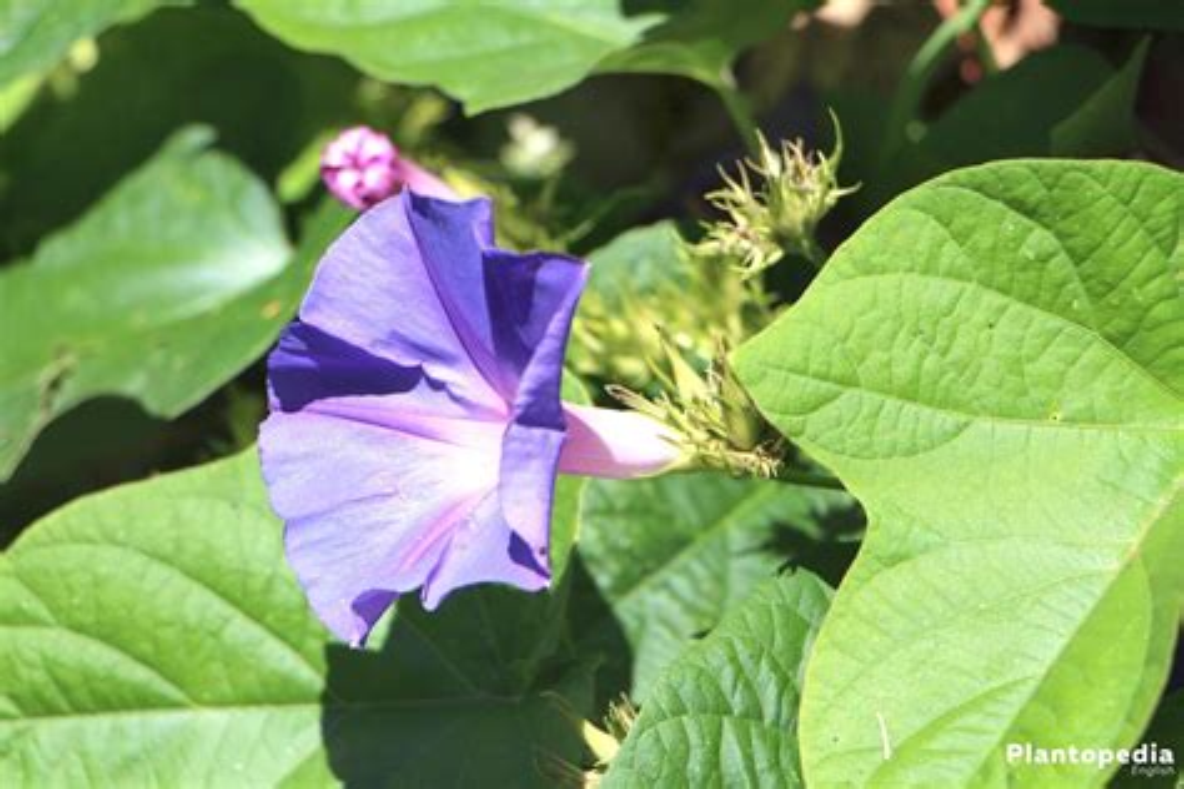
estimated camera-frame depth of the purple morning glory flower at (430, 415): 0.423 metres
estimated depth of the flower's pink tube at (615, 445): 0.424 metres
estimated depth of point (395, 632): 0.469 metres
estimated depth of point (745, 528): 0.506 metres
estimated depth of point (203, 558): 0.479 metres
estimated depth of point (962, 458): 0.409 metres
